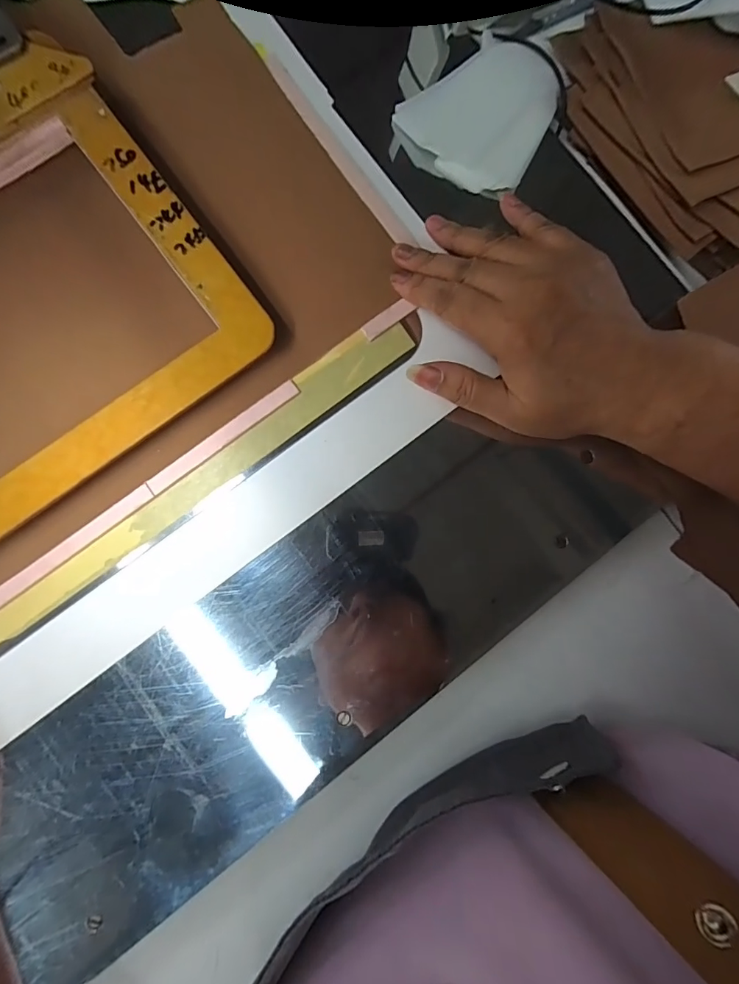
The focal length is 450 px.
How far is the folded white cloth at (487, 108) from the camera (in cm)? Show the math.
Edges: (412, 163), (555, 63)
Real span ≈ 11.2 cm
Span in pixels = √((555 − 412)² + (163 − 63)²) = 174 px
Depth = focal length × real span ÷ span in pixels = 450 × 11.2 ÷ 174 = 29.0 cm
